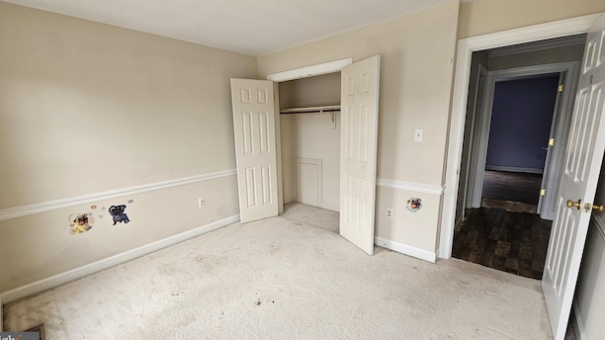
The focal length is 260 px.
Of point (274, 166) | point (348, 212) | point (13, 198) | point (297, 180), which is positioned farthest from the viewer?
point (297, 180)

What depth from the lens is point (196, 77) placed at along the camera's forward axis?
3.03 metres

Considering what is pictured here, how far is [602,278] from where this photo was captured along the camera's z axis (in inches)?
56.6

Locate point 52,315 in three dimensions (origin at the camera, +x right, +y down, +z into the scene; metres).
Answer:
(-1.86, 1.09, 1.91)

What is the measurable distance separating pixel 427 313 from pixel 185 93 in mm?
3119

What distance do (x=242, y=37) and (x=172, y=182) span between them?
5.85ft

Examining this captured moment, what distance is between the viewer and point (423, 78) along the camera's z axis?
238cm

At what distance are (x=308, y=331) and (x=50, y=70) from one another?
284 centimetres

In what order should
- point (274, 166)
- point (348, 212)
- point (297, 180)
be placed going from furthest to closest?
point (297, 180), point (274, 166), point (348, 212)

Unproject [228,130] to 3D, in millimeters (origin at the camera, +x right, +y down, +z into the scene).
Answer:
(-969, -511, 3424)

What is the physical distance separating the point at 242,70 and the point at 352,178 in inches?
81.2

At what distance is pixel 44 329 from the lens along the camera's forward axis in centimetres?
177

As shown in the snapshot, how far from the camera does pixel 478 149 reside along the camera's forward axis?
3.97 m

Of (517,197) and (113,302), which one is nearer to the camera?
(113,302)

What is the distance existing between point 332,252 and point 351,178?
0.83 meters

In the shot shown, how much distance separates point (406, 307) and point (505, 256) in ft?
4.92

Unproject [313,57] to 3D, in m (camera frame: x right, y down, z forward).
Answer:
(0.13, -1.33, 3.11)

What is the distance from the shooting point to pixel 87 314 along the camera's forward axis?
1.92m

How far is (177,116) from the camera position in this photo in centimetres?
291

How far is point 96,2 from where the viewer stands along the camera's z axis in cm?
196

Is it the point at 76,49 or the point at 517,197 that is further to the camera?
the point at 517,197

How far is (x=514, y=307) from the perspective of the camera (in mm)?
1939

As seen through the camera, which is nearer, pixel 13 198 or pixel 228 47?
pixel 13 198
